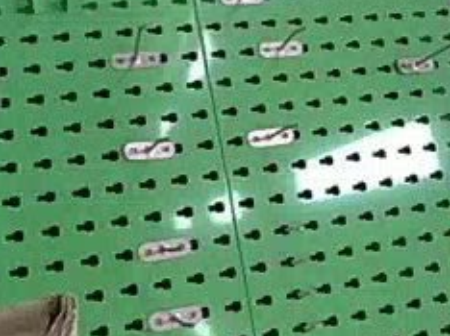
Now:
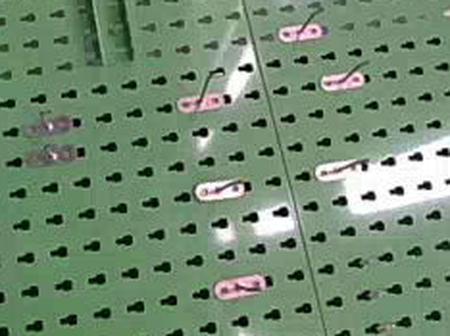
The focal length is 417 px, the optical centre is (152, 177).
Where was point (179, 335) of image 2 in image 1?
[99, 296]
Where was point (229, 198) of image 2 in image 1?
[159, 159]
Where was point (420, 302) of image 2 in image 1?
[340, 270]
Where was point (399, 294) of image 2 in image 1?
[321, 261]
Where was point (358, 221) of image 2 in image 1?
[287, 189]
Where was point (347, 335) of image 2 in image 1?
[268, 300]
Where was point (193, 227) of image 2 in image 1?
[119, 187]
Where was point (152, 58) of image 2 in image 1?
[88, 10]
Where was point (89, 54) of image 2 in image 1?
[20, 1]
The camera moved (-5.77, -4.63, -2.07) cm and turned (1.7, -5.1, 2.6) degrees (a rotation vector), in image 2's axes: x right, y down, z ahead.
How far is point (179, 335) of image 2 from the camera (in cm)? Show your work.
In image 1: (99, 296)
Lens distortion: small
With the camera's turn undone = (99, 296) rotated by (-1.7, 5.1, -2.6) degrees = (142, 310)
Shift in x = 142 - 179 = -37 px
Pixels from centre = 142 - 152 = -10 px
Depth = (focal length * move right - pixels from centre * move ahead) / shift = (417 * (-5.77) - (-10) * (-2.07)) / (-37) = (-2406.09 - 20.7) / (-37) = -2426.79 / (-37) = 65.6 cm
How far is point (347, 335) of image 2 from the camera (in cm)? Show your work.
In image 1: (268, 300)
Lens distortion: small
With the camera's turn undone = (268, 300) rotated by (-1.7, 5.1, -2.6) degrees = (316, 311)
Shift in x = 316 - 347 = -31 px
Pixels from centre = 316 - 152 = 164 px
Depth = (focal length * move right - pixels from centre * move ahead) / shift = (417 * (-5.77) - 164 * (-2.07)) / (-31) = (-2406.09 - (-339.48)) / (-31) = -2066.61 / (-31) = 66.7 cm
